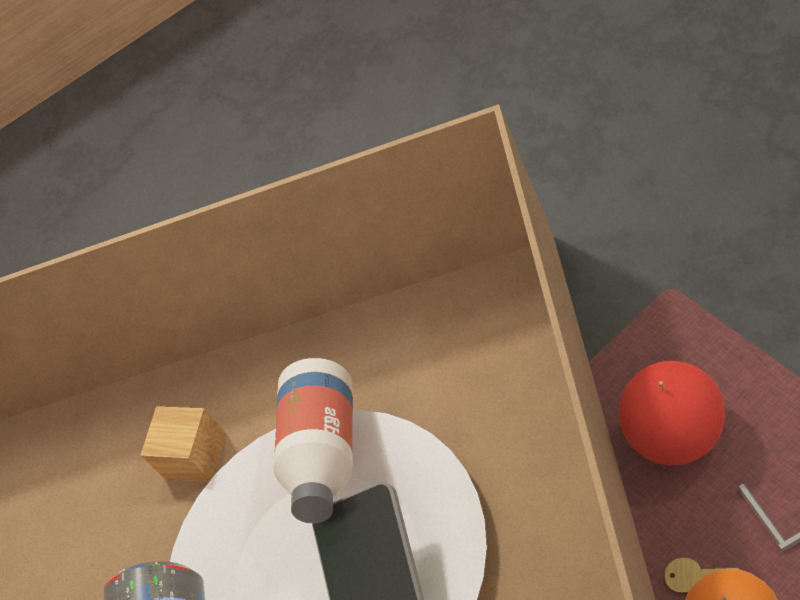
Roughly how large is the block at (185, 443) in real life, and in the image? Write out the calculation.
Real size ≈ 5.9 cm
Edge pixels: (148, 432), (219, 453)
Size in the image = √((219 − 148)² + (453 − 432)²) = 74 px
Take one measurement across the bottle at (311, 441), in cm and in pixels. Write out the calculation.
Real size ≈ 5.6 cm
Edge pixels: (275, 441), (352, 441)
Size in the image = 352 − 275 = 77 px
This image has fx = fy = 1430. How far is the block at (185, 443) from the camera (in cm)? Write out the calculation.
Depth = focal length × real size ÷ size in the image = 1430 × 5.9 ÷ 74 = 114.0 cm
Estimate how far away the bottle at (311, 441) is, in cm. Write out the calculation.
Depth = focal length × real size ÷ size in the image = 1430 × 5.6 ÷ 77 = 104.0 cm
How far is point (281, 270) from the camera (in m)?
1.144
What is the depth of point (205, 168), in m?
1.343
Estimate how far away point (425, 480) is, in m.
1.069
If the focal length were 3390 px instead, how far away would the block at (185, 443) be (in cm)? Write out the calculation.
Depth = focal length × real size ÷ size in the image = 3390 × 5.9 ÷ 74 = 270.3 cm
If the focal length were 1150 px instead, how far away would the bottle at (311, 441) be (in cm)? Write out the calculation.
Depth = focal length × real size ÷ size in the image = 1150 × 5.6 ÷ 77 = 83.6 cm
